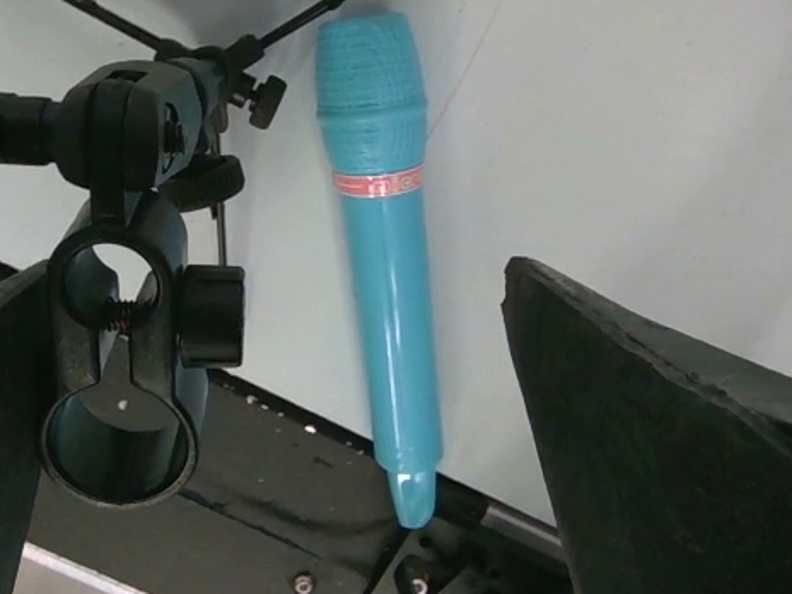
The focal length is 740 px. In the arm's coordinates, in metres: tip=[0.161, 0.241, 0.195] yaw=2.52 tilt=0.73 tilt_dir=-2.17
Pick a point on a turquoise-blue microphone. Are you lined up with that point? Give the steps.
Turquoise-blue microphone: at (367, 65)
Where the gripper would land, going straight down: (297, 167)
Offset right in the image ≈ 0.027 m
Offset up in the image ≈ 0.044 m
Image right, in the arm's axes = (cos(yaw), sin(yaw)) = (cos(2.52), sin(2.52)) = (-0.813, 0.582)
Image up, in the arm's axes = (-sin(yaw), cos(yaw)) = (-0.582, -0.813)
Move = offset right × image right + offset up × image up = 0.027 × (-0.813, 0.582) + 0.044 × (-0.582, -0.813) = (-0.048, -0.020) m
New position = tip + move = (0.161, 0.241) + (-0.048, -0.020) = (0.113, 0.221) m
Length of the move = √((-0.048)² + (-0.020)²) = 0.052 m
Lined up (within 0.02 m)? 0.052 ≥ 0.02, so no
